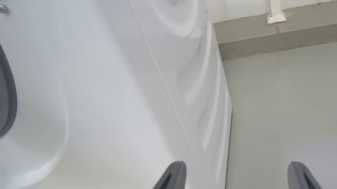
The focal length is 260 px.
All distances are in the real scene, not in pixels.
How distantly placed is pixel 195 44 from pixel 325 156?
38.3 centimetres

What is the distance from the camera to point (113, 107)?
29.4 cm

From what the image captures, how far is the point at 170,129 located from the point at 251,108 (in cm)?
51.8

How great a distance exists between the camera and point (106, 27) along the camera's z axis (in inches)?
9.77

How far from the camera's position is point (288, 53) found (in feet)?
3.260

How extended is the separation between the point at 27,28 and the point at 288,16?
1.070 meters

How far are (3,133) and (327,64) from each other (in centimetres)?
89.5

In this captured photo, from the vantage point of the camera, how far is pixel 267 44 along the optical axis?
1031 millimetres

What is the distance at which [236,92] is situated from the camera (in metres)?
0.878

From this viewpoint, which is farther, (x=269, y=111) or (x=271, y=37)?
(x=271, y=37)

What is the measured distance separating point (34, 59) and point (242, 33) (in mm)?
936

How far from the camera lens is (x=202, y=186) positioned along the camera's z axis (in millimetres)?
396

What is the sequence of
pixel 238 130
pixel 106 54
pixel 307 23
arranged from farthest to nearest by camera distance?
pixel 307 23 > pixel 238 130 > pixel 106 54

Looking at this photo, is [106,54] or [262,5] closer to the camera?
[106,54]

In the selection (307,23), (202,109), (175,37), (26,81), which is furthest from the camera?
(307,23)

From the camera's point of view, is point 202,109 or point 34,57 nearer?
point 34,57

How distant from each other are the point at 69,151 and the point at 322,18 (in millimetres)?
1036

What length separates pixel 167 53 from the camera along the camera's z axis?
353mm

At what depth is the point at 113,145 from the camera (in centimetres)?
33.1

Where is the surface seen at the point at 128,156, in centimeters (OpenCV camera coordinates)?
(-5.1, 7.9, 33.8)

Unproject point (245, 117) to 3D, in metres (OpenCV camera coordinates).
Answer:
(0.223, 0.065, 0.750)

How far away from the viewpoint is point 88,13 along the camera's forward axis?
243 millimetres

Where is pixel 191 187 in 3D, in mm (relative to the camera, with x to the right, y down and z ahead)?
(29, 129, 351)
